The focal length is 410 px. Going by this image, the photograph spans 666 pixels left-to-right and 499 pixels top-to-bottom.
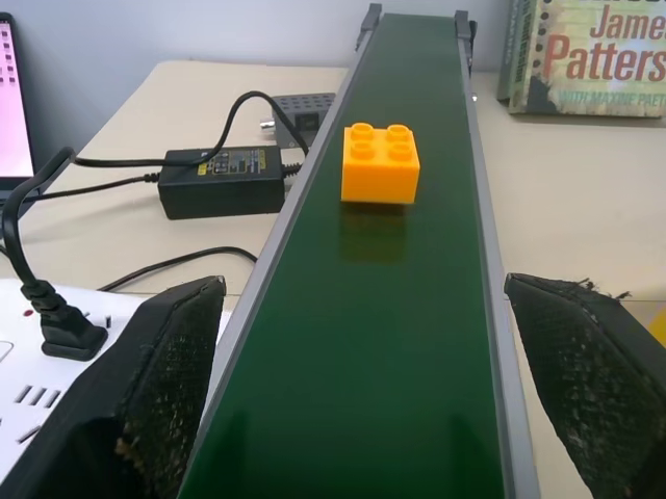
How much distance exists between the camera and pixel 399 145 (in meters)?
0.179

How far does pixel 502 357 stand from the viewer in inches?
5.36

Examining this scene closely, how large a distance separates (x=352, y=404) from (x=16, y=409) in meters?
0.151

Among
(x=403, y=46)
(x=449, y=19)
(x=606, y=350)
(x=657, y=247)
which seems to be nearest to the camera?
(x=606, y=350)

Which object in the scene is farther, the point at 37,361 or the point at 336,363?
the point at 37,361

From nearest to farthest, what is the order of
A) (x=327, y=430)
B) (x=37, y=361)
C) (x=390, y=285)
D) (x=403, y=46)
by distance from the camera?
(x=327, y=430)
(x=390, y=285)
(x=37, y=361)
(x=403, y=46)

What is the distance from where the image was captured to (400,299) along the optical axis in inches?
6.15

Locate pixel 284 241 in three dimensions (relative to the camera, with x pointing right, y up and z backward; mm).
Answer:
(-21, 4, -183)

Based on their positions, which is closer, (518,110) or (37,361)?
(37,361)

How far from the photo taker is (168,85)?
0.509m

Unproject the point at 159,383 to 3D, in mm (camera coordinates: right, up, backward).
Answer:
(-27, -21, -65)

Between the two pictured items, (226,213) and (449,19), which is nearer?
(226,213)

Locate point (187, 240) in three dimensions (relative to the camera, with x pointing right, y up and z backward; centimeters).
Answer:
(-10.7, 0.8, -30.2)

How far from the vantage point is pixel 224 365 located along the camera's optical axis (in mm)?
134

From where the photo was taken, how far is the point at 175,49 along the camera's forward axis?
0.570m

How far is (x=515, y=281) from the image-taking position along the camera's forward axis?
0.097 meters

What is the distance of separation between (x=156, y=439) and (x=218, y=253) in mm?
237

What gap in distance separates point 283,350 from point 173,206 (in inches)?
8.34

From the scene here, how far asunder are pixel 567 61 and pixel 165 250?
42.3 centimetres

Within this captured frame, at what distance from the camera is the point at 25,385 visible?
182mm

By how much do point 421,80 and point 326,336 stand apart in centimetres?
27.0

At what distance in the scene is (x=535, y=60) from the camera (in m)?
0.413

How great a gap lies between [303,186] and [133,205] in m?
0.186
